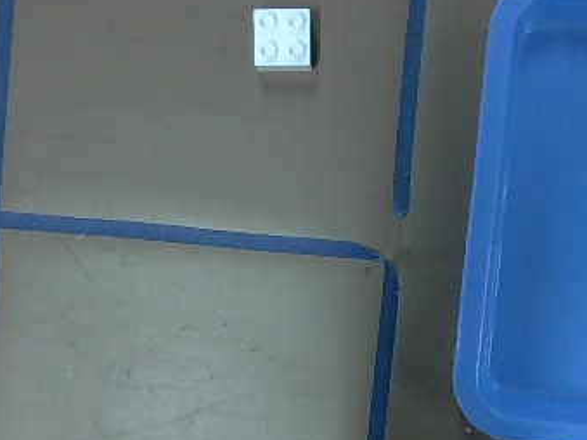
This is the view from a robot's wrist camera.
<question>What distance separates the spot at pixel (182, 241) from the spot at pixel (430, 369) (inches)?</question>
<answer>Approximately 6.6 inches.</answer>
<question>How far away from the viewer does the spot at pixel (25, 120) sit (inches)?</question>
<answer>Approximately 19.4 inches.</answer>
<question>For this image, determine the depth of the spot at pixel (205, 130). Answer in inches.</question>
<answer>Approximately 19.1 inches.</answer>
<question>Q: distance between the spot at pixel (25, 120) and the spot at pixel (307, 232) (inches)?</question>
<answer>Approximately 7.1 inches.</answer>
<question>Measure how far the spot at pixel (160, 335) and the spot at pixel (205, 130) are from each other. Answer in inches.</question>
<answer>Approximately 4.9 inches.</answer>
